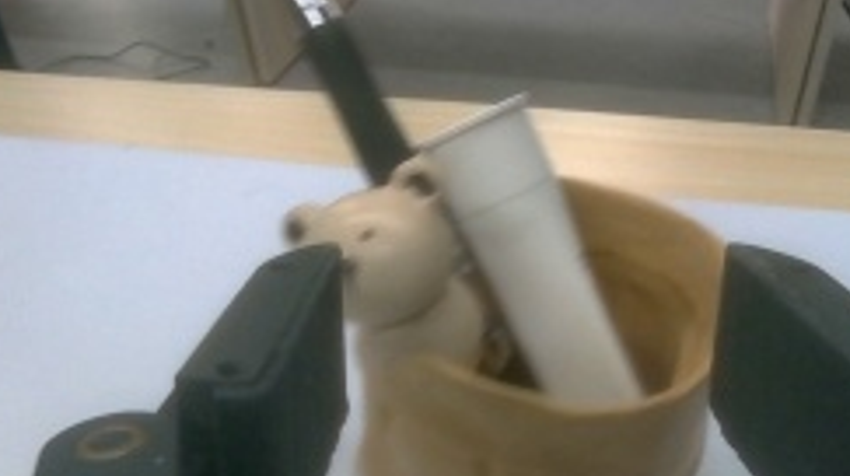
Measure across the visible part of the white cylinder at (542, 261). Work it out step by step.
Actual span ~ 2.1 cm
Edges: (489, 283), (580, 246)
Span in pixels = sqrt((580 - 489)**2 + (283 - 246)**2) = 98 px
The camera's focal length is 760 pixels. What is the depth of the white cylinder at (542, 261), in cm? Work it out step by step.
Depth = focal length * actual span / span in pixels = 760 * 2.1 / 98 = 16.3 cm
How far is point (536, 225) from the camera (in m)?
0.161
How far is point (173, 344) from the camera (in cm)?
25.6
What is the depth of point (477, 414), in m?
0.141
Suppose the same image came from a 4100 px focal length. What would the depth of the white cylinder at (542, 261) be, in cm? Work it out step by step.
Depth = focal length * actual span / span in pixels = 4100 * 2.1 / 98 = 87.9 cm
